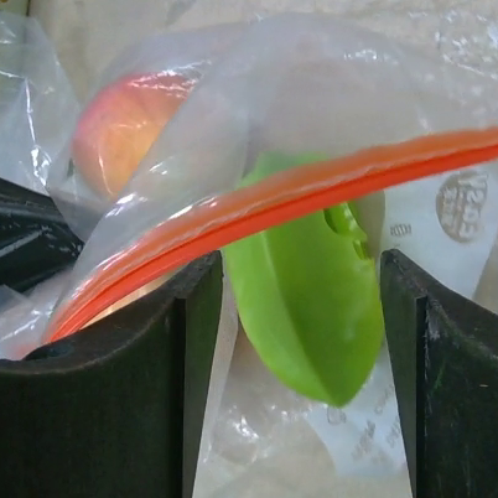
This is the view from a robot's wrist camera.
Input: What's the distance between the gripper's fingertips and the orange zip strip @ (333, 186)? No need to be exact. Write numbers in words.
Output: Twenty-five millimetres
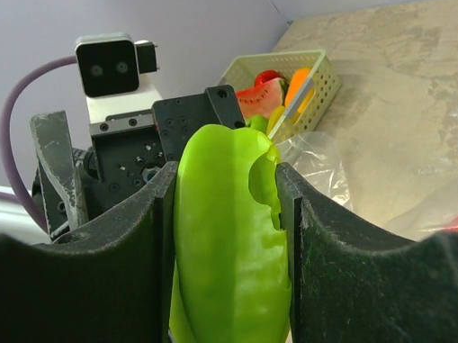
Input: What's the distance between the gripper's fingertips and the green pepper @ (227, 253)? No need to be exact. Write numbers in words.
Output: Forty-two millimetres
